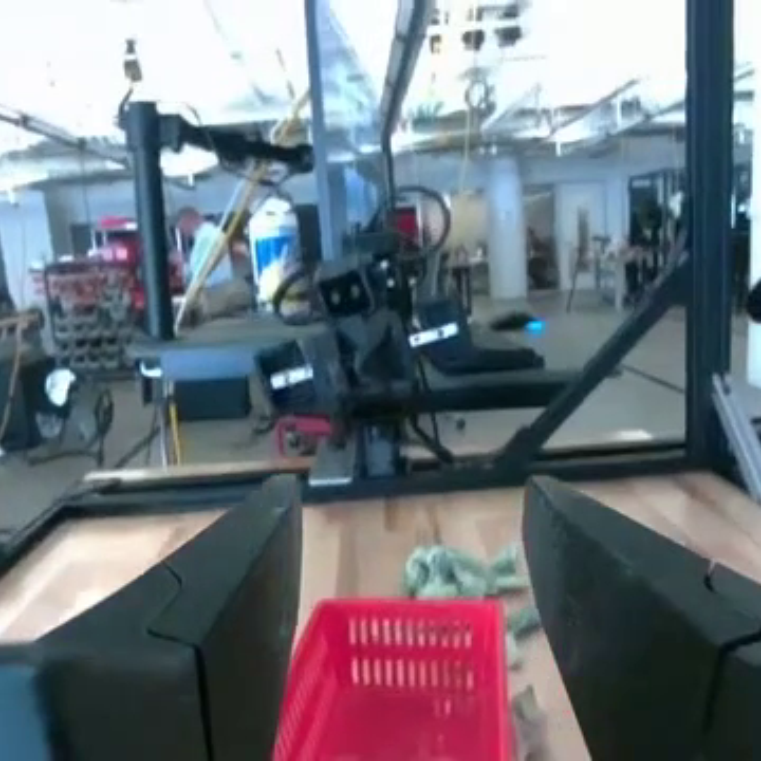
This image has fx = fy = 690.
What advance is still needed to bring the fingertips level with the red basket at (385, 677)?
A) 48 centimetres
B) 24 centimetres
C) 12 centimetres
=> B)
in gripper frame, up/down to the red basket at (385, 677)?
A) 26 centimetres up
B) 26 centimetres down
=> B)
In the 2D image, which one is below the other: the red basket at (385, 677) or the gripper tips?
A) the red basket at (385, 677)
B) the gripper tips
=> A)
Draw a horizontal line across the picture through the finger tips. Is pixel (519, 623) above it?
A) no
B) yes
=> A)
